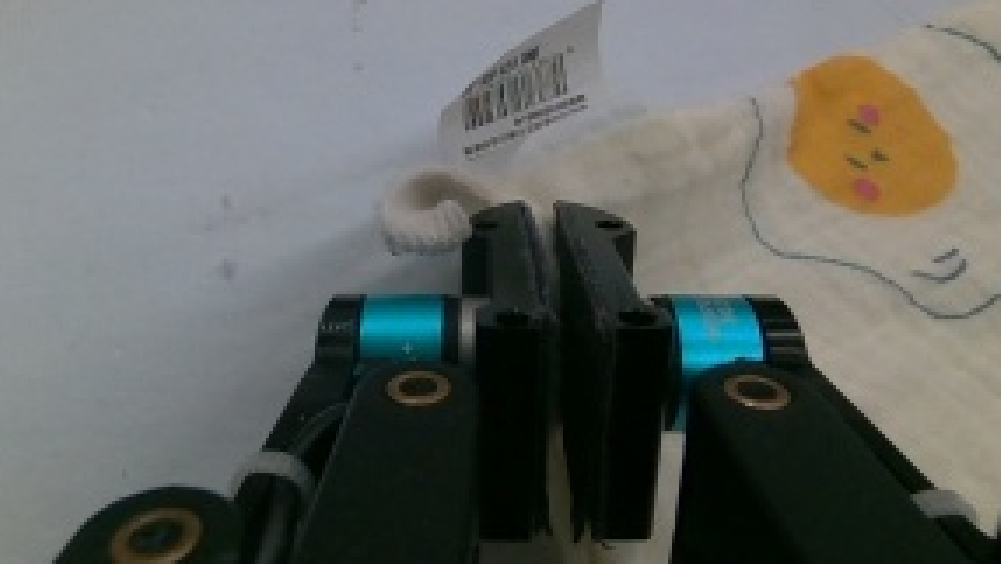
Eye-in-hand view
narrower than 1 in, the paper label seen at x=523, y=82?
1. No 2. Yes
2
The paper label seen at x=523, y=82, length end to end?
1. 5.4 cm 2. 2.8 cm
2
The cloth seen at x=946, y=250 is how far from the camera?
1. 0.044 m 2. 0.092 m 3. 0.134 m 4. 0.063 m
3
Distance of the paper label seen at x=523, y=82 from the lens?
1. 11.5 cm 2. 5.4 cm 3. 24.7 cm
1
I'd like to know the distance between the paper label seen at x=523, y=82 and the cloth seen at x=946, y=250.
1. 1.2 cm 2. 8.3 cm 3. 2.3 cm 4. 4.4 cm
2
